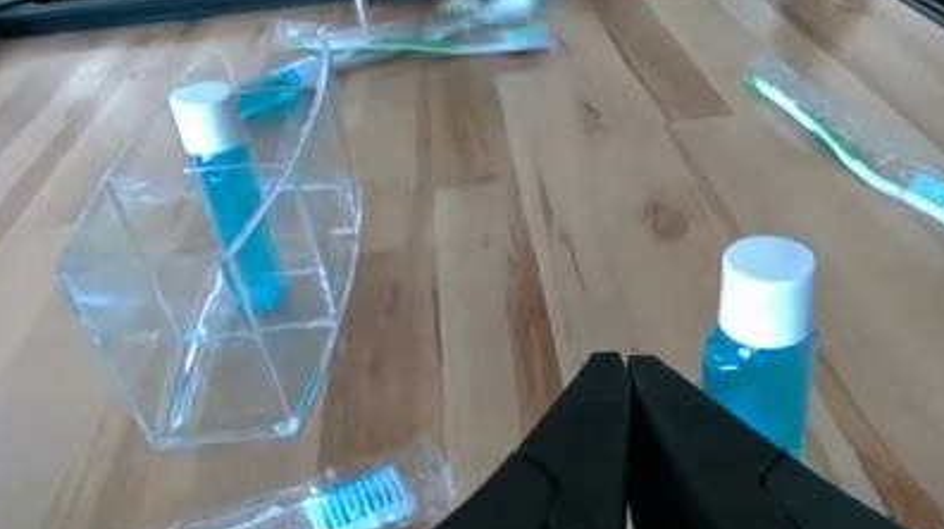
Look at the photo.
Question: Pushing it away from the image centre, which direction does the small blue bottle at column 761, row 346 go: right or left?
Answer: Right

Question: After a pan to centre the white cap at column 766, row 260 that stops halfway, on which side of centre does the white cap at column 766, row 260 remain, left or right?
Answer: Right

